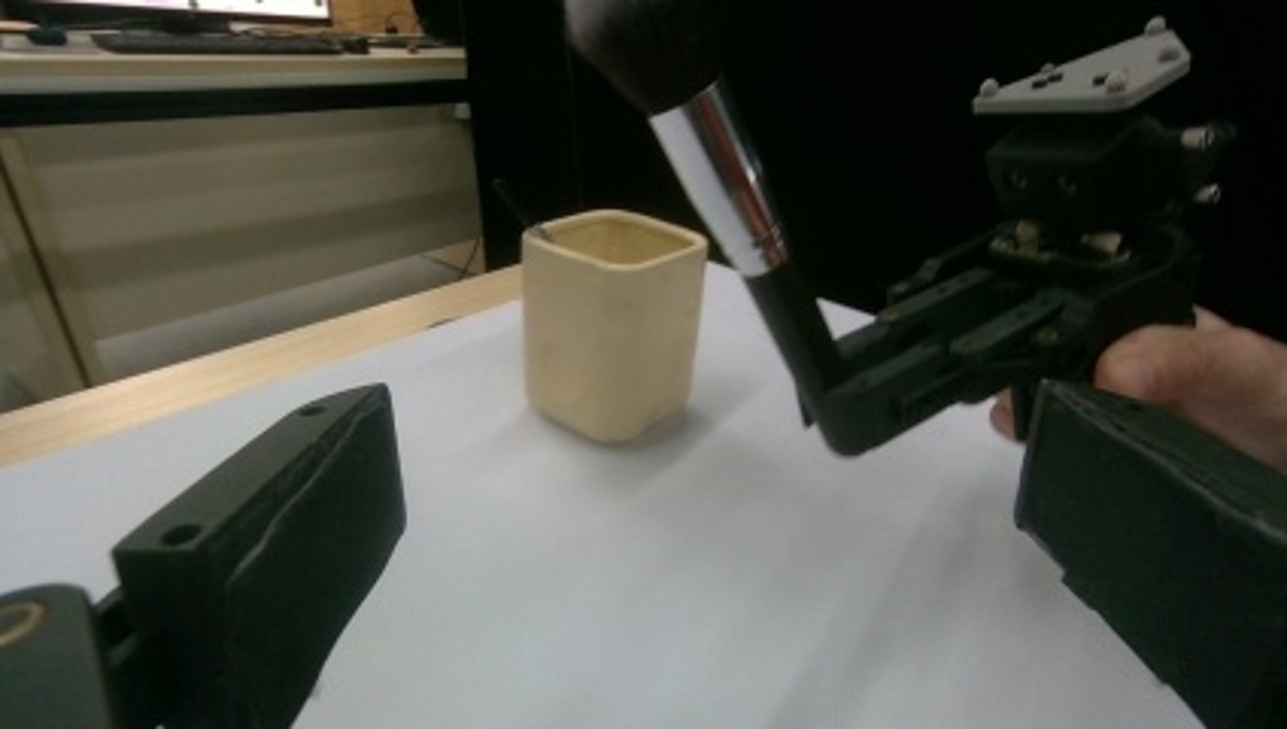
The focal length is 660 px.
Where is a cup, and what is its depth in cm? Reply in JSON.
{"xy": [614, 274], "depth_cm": 31.5}
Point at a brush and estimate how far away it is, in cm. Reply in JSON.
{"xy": [645, 37], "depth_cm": 14.6}
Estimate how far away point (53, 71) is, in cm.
108.6
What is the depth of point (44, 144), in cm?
110.5
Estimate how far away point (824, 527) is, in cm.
32.9
